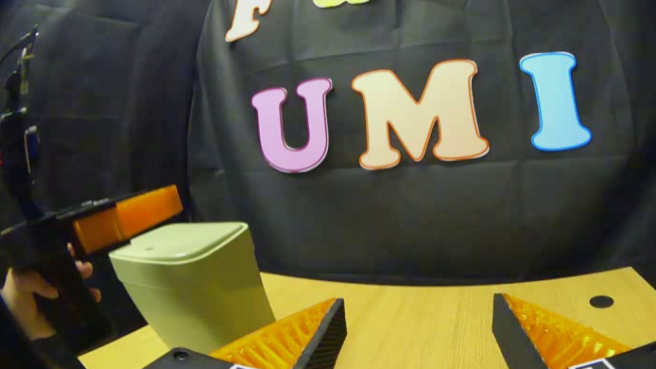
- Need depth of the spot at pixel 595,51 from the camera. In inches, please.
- 19.2 in
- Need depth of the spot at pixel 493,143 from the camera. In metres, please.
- 0.645 m
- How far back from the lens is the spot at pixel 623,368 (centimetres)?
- 4.2 cm
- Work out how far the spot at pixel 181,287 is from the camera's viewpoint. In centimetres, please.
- 32.9 cm
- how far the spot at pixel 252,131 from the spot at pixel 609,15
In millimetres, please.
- 1102 mm
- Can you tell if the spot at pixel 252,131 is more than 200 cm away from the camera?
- no
